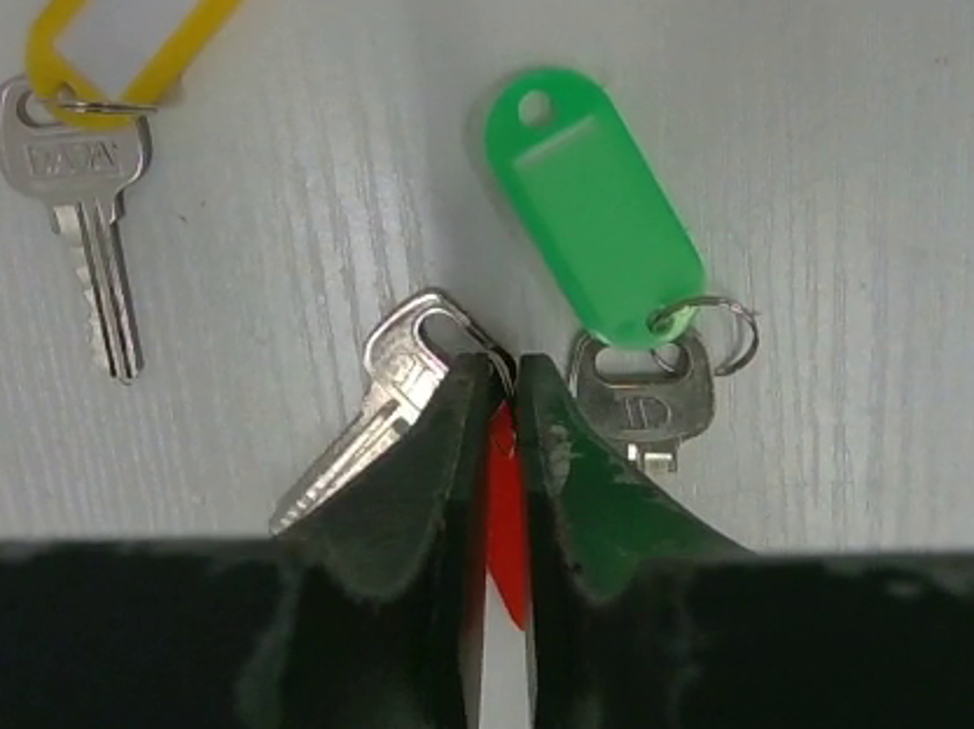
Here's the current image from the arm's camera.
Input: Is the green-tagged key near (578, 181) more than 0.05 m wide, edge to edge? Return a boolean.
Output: false
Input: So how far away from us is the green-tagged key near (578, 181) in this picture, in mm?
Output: About 145 mm.
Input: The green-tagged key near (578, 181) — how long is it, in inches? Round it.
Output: Best guess, 2 in.
